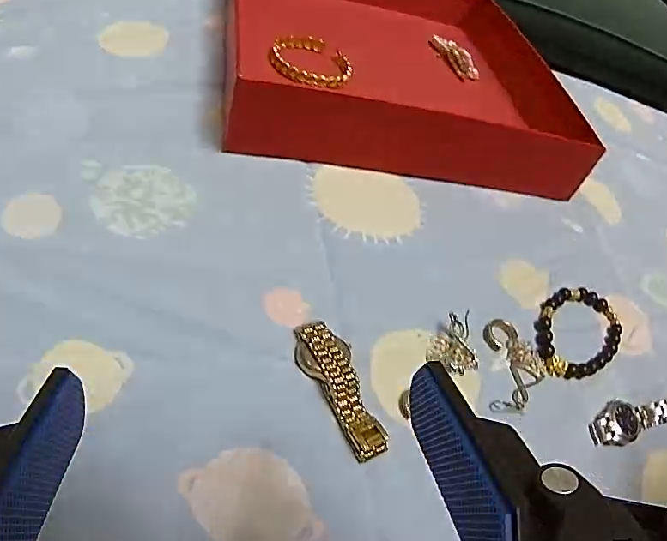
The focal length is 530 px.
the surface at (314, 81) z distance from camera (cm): 33.3
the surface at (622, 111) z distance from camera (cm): 48.9
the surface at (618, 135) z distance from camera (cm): 44.6
